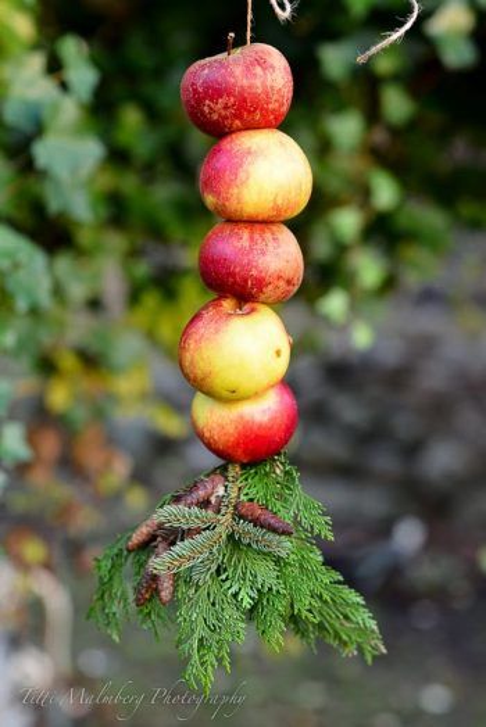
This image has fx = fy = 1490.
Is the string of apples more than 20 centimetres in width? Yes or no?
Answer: no
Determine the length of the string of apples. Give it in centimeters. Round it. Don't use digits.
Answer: twenty-seven centimetres
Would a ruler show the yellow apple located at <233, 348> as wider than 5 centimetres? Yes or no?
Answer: yes
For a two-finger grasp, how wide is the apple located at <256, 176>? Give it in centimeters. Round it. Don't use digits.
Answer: seven centimetres
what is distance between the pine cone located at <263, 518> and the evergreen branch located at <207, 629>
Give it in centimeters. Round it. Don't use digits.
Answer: eight centimetres
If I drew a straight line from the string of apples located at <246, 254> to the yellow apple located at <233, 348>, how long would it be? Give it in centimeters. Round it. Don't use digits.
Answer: six centimetres
